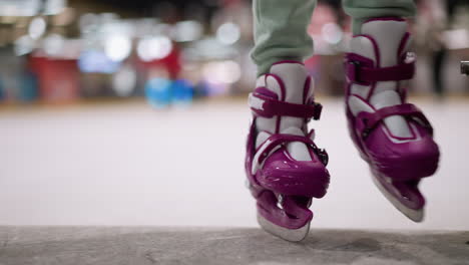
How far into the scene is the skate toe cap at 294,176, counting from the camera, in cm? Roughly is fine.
About 88 cm from the camera.
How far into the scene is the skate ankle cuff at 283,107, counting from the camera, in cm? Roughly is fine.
About 95 cm from the camera.
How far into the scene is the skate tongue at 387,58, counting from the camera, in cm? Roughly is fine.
About 95 cm from the camera.
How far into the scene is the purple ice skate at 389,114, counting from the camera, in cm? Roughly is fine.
About 92 cm from the camera.
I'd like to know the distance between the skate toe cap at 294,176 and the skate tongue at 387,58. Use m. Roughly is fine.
approx 0.22 m
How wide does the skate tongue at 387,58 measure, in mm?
About 67 mm across.
